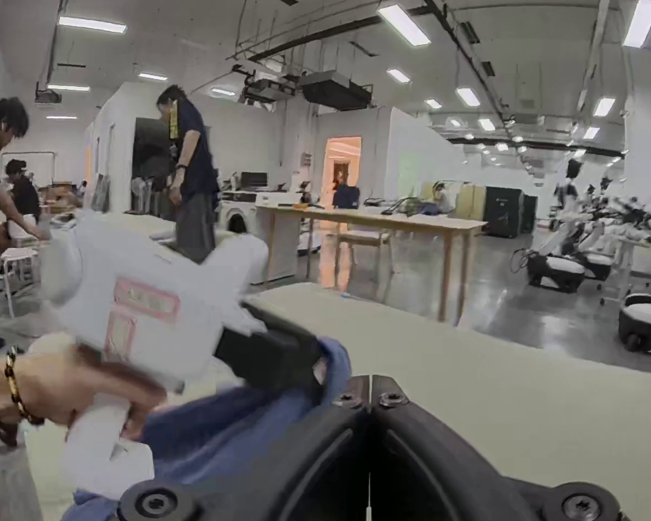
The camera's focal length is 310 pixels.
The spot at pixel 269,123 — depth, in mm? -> About 7653 millimetres.
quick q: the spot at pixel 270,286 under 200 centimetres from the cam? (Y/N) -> N
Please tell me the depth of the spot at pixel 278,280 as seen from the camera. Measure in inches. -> Somewhere near 118.6 inches.
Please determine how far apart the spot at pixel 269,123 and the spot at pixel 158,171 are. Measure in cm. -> Straight line: 312.2 centimetres.
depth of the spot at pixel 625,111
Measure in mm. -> Maybe 3262 millimetres.
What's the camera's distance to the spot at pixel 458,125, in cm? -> The camera is 771.8 centimetres from the spot at pixel 458,125.
